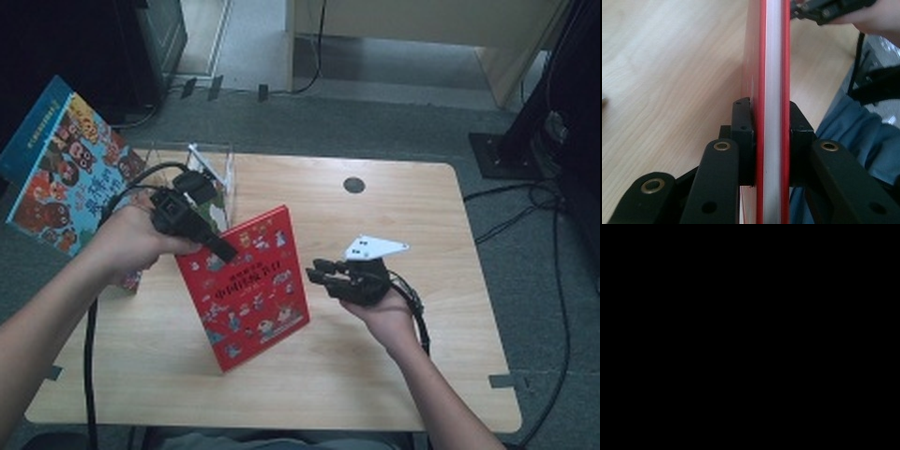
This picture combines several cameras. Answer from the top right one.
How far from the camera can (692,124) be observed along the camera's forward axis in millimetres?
283

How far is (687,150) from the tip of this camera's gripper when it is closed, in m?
0.198

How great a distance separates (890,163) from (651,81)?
42.5cm

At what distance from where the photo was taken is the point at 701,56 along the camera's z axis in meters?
0.294

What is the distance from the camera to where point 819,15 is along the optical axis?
207mm

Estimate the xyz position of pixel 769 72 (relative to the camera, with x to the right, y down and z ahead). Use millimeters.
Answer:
(7, -16, 81)

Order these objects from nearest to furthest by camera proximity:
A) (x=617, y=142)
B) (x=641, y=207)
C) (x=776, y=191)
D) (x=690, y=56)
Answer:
1. (x=641, y=207)
2. (x=776, y=191)
3. (x=617, y=142)
4. (x=690, y=56)

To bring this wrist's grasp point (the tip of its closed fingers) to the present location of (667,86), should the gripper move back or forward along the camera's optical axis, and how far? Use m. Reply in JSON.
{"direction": "forward", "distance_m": 0.159}

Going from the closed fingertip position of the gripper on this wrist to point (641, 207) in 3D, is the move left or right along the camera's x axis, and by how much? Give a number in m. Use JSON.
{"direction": "left", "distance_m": 0.033}

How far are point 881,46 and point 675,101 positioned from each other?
5.729 ft

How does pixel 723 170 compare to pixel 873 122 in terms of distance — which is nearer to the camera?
pixel 723 170

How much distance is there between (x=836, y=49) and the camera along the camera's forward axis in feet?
1.391

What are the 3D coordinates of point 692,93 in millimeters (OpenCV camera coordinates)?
(-83, -26, 285)

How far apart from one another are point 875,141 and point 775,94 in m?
0.422

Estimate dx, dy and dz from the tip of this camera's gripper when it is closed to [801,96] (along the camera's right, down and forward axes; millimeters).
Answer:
(88, -30, 264)

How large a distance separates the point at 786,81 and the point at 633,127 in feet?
0.776

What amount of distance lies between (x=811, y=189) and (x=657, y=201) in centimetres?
5.5

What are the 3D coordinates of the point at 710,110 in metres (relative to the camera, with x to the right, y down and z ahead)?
(-0.060, -0.002, 0.296)

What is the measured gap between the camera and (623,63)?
9.74 inches

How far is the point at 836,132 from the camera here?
413mm

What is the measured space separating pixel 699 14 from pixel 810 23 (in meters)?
0.215

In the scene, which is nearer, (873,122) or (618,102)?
(618,102)

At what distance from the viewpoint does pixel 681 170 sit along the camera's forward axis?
0.898 feet

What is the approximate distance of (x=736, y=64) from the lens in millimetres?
319

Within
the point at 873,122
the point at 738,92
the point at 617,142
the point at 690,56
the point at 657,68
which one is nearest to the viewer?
the point at 617,142

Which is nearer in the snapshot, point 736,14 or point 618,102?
point 618,102

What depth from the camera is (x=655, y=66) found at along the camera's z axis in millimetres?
264
